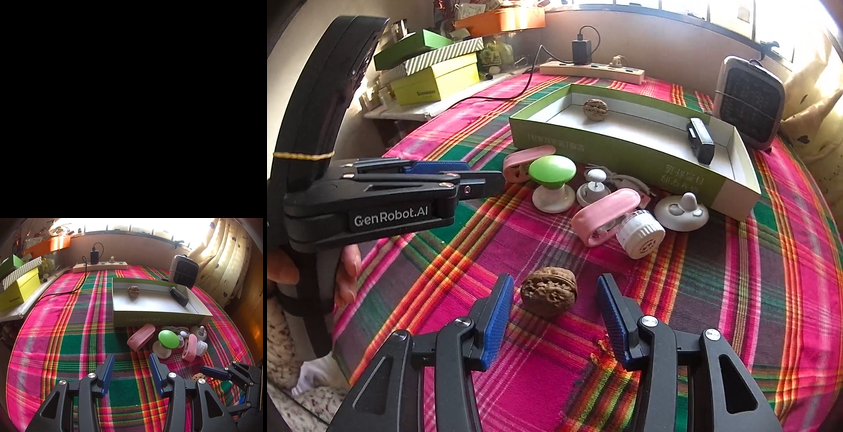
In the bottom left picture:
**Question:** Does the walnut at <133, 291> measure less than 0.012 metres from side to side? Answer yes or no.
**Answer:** No.

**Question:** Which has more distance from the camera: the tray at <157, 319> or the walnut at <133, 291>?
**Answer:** walnut

